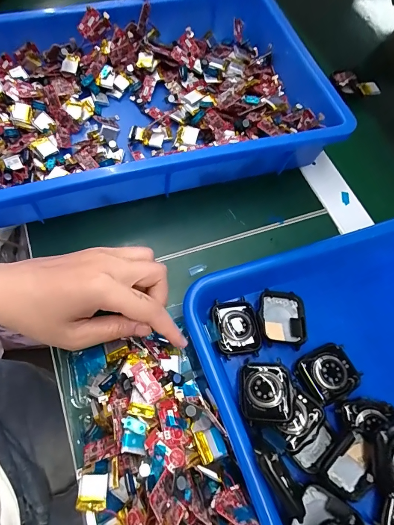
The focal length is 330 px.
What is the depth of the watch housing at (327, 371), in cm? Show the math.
Opposite edges: (310, 351), (344, 399)
Real size ≈ 4.4 cm
Size in pixels = √((344 - 310)² + (399 - 351)²) = 59 px
Distance from the camera = focal length · real size / size in pixels = 330 · 4.4 / 59 = 24.6 cm
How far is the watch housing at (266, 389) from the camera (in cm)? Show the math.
Opposite edges: (266, 363), (266, 423)
Real size ≈ 4.3 cm
Size in pixels = 423 - 363 = 60 px
Distance from the camera = focal length · real size / size in pixels = 330 · 4.3 / 60 = 23.6 cm
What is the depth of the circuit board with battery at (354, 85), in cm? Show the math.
Opposite edges: (332, 83), (377, 85)
Real size ≈ 5.6 cm
Size in pixels = √((377 - 332)² + (85 - 83)²) = 45 px
Distance from the camera = focal length · real size / size in pixels = 330 · 5.6 / 45 = 41.1 cm
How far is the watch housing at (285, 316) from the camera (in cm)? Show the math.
Opposite edges: (283, 292), (283, 343)
Real size ≈ 4.2 cm
Size in pixels = 343 - 292 = 51 px
Distance from the camera = focal length · real size / size in pixels = 330 · 4.2 / 51 = 27.2 cm
